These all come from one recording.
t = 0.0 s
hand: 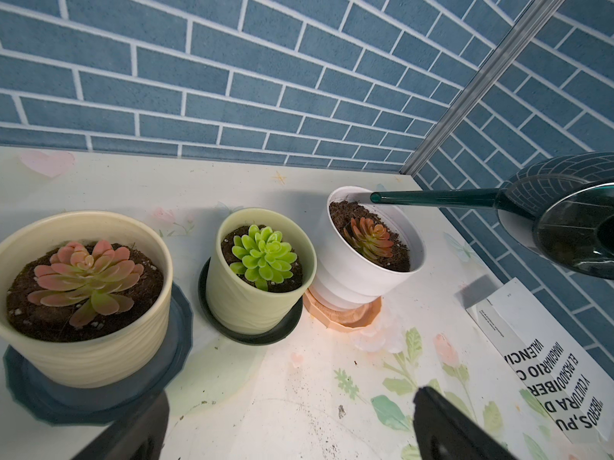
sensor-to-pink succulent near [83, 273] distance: 166mm
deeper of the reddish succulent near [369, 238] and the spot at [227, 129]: the spot at [227, 129]
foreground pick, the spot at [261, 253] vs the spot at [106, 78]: the spot at [261, 253]
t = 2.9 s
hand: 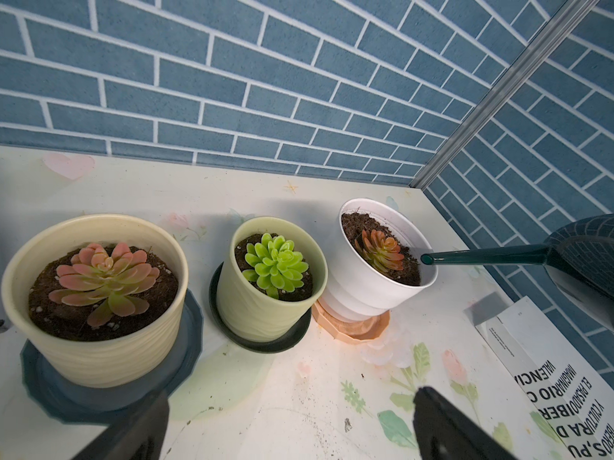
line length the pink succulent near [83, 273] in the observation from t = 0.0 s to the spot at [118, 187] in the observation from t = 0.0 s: 200mm
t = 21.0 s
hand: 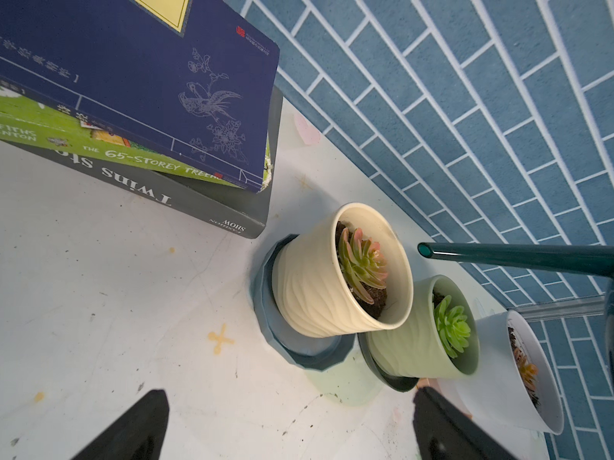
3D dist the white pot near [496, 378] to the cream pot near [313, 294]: 249mm
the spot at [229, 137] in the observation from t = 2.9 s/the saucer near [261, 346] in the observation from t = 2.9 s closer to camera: the saucer near [261, 346] in the observation from t = 2.9 s
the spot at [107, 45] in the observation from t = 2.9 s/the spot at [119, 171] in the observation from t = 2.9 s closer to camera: the spot at [107, 45] in the observation from t = 2.9 s
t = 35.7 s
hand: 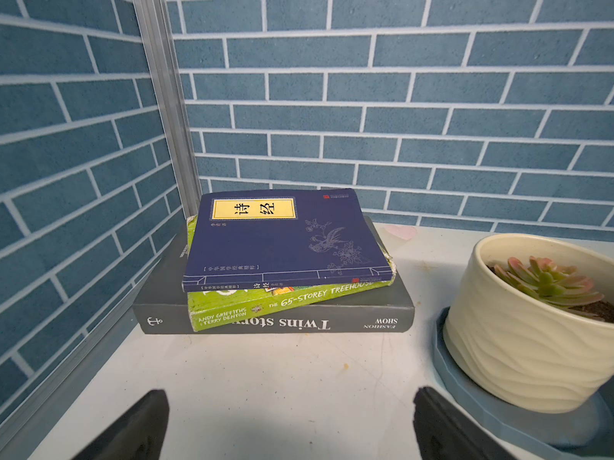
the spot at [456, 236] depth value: 428mm
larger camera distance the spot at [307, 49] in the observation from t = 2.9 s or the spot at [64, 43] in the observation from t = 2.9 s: the spot at [307, 49] in the observation from t = 2.9 s
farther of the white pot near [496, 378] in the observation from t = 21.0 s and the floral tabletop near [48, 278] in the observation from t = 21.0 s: the white pot
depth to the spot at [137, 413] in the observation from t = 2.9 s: 76mm
